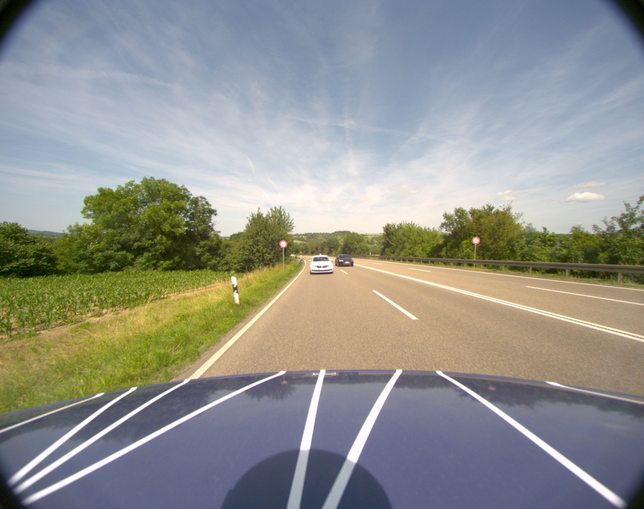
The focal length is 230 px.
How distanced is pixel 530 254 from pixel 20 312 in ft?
89.1

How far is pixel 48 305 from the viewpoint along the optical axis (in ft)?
28.6

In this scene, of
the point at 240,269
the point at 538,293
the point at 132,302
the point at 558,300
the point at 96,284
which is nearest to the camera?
the point at 558,300

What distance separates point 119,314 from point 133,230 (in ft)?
63.6

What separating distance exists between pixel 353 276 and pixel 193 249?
22.7m

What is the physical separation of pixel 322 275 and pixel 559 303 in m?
12.9

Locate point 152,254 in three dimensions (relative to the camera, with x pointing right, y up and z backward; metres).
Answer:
(-18.58, 0.26, -24.56)

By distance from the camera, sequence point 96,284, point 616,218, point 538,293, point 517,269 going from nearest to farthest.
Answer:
1. point 538,293
2. point 616,218
3. point 96,284
4. point 517,269

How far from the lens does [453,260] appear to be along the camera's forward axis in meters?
20.8

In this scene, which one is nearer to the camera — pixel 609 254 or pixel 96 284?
pixel 609 254

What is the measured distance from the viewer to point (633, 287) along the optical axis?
912 centimetres

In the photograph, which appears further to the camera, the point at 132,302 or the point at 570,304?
the point at 132,302

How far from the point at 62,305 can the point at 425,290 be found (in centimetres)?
1487

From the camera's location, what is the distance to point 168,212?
26207mm

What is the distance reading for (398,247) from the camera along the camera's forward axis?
46026mm

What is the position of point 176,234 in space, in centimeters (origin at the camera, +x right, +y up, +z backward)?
(-1946, 290, -2987)

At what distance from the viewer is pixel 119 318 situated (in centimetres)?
909

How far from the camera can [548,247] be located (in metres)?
16.3

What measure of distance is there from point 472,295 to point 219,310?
28.8 ft

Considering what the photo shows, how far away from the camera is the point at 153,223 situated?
1017 inches

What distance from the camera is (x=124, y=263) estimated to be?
921 inches

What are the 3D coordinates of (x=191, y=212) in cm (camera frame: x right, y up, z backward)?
(-1937, 649, -3317)

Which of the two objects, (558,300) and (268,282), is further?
(268,282)
